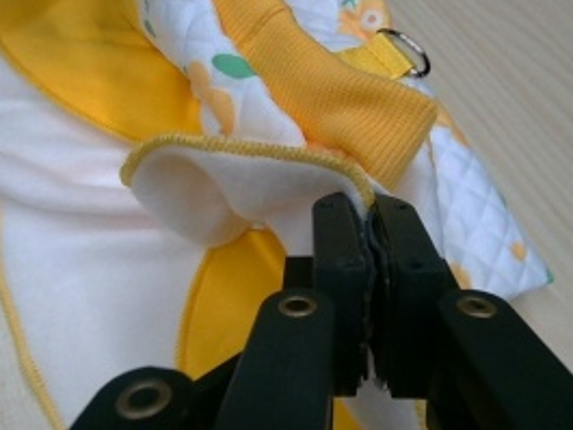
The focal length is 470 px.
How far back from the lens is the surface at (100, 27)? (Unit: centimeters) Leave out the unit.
20.9
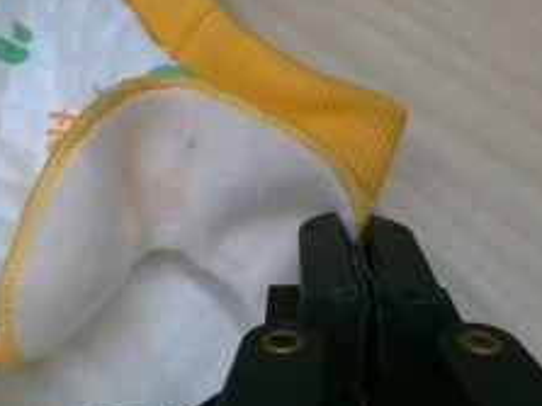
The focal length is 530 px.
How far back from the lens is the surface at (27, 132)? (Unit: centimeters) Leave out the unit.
12.3
